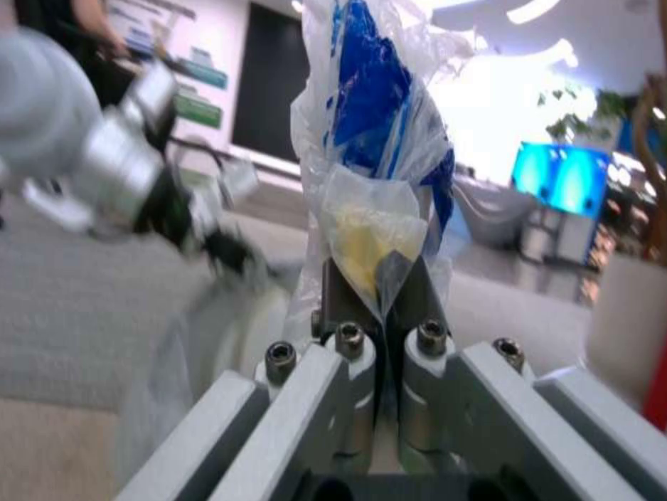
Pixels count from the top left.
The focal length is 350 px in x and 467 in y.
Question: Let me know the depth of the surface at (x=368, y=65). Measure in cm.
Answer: Approx. 12cm

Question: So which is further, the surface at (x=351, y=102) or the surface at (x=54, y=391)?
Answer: The surface at (x=54, y=391)

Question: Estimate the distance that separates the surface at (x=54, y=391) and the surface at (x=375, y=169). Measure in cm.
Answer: Approx. 98cm

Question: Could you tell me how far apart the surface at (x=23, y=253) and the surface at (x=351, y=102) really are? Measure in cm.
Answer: Approx. 168cm

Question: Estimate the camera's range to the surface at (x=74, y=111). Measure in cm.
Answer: Approx. 31cm

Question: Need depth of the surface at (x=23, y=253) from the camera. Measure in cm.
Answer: Approx. 132cm

